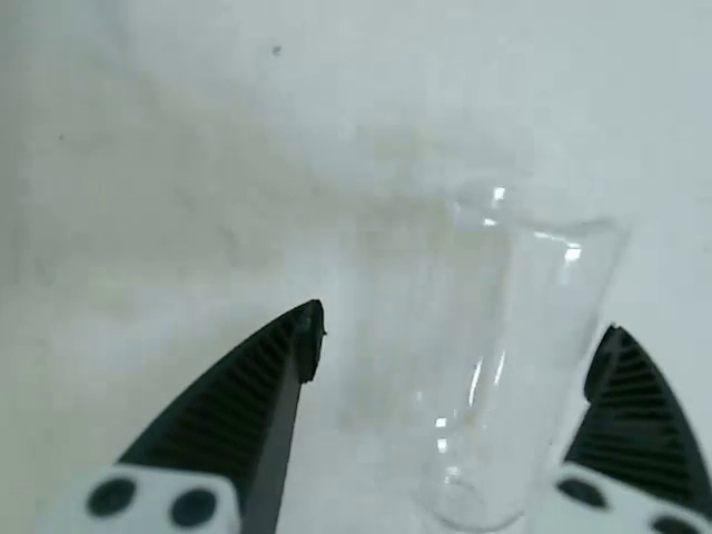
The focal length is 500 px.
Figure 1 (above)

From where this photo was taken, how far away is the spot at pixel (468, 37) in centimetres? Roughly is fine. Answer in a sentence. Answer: The z-distance from the camera to the spot at pixel (468, 37) is 16cm.
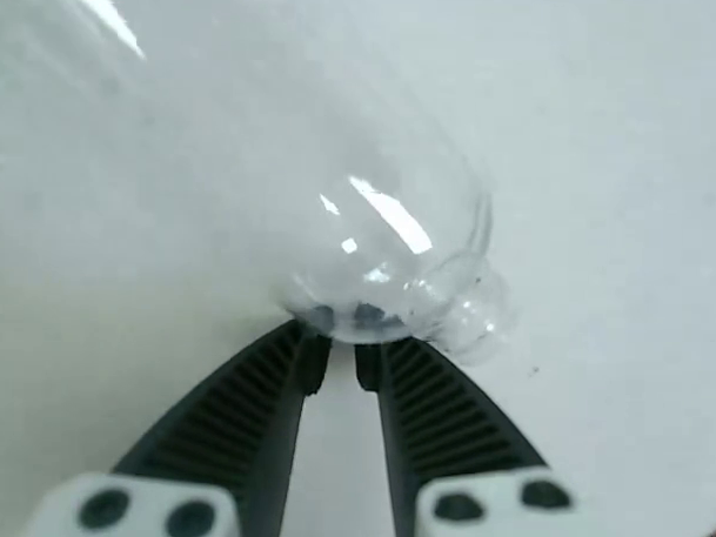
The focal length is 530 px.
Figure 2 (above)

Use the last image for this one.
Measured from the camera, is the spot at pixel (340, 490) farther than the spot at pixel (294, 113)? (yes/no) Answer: Yes.
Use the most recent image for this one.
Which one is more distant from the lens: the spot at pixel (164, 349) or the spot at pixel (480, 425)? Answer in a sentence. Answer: Between the spot at pixel (164, 349) and the spot at pixel (480, 425), the greater distance from the camera belongs to the spot at pixel (164, 349).
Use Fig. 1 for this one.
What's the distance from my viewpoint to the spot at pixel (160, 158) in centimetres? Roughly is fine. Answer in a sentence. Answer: The spot at pixel (160, 158) has a depth from the camera of 15cm.
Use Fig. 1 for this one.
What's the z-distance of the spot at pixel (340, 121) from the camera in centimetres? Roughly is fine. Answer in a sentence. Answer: Looking through the camera, the spot at pixel (340, 121) is about 16cm away.
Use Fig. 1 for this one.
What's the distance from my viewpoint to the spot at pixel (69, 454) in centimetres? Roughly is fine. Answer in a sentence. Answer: Relative to the camera, the spot at pixel (69, 454) sits at a depth of 17cm.
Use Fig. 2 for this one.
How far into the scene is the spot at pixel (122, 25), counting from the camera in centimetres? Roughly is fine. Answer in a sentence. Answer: Judging by eye, the spot at pixel (122, 25) is 12cm from the camera.
